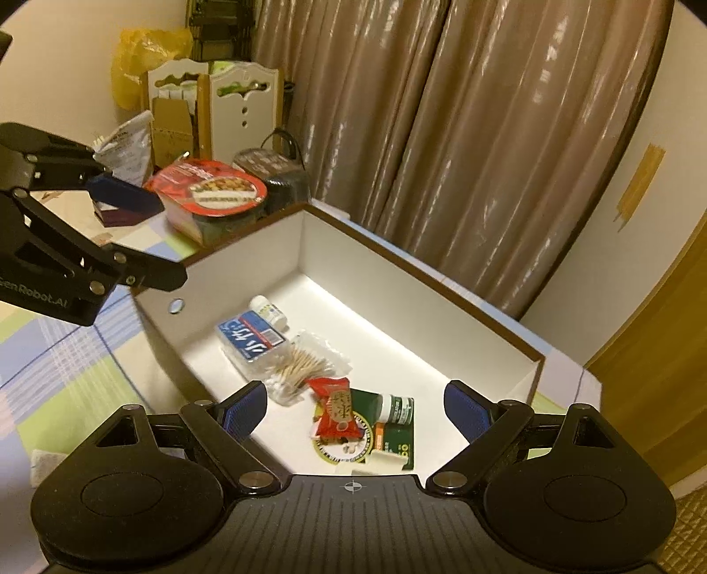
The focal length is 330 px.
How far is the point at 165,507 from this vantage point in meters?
0.043

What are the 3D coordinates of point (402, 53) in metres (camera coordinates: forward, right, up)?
(1.067, 0.204, 1.050)

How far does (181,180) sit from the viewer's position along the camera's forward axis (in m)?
0.432

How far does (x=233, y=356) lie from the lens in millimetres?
328

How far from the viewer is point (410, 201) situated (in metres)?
1.459

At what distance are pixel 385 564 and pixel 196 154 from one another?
122.1 centimetres

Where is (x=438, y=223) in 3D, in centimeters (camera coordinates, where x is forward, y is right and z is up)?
(143.6, 38.8, 37.4)

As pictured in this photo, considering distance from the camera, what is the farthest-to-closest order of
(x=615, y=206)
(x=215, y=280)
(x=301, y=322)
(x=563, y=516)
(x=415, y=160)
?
(x=415, y=160) > (x=615, y=206) > (x=301, y=322) > (x=215, y=280) > (x=563, y=516)

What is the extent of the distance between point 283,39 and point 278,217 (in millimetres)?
1635

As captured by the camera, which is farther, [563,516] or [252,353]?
[252,353]

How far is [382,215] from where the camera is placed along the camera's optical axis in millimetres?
1552

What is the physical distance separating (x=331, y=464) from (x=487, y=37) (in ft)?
4.528

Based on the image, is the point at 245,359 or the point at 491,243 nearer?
the point at 245,359

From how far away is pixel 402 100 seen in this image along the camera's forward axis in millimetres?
1162

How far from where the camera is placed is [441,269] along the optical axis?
1.581m

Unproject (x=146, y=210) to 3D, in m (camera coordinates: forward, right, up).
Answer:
(0.189, -0.143, 0.066)

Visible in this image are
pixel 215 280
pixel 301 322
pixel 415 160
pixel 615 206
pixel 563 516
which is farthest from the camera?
pixel 415 160

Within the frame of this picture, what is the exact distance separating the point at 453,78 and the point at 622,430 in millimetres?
1308

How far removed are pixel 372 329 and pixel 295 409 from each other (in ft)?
0.499

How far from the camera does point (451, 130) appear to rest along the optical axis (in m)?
1.177

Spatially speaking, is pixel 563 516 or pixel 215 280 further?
pixel 215 280

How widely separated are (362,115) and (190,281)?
4.381 ft

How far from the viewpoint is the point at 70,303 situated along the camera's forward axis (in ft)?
0.316
